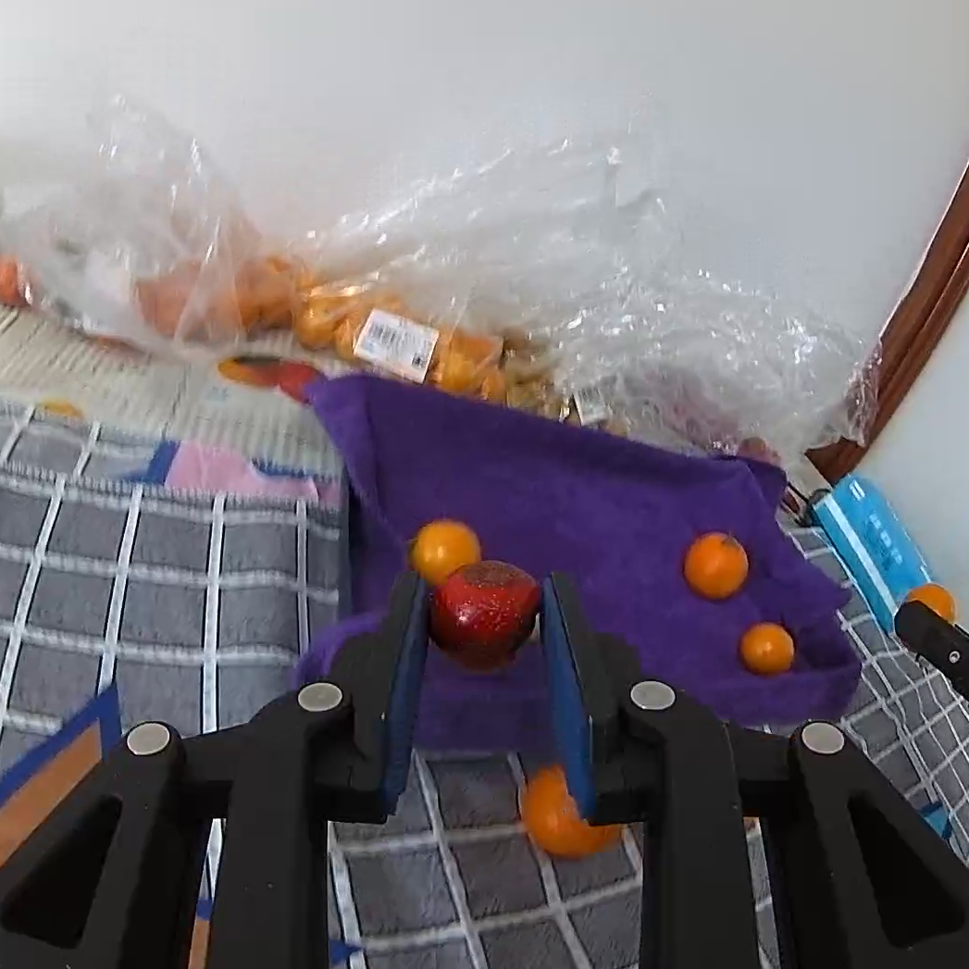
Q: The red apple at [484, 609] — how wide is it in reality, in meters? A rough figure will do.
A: 0.02 meters
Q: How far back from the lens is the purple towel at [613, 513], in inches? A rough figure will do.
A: 15 inches
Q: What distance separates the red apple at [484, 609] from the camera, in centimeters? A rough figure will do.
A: 11 centimeters
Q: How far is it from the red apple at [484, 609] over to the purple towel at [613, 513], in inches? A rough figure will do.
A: 11 inches
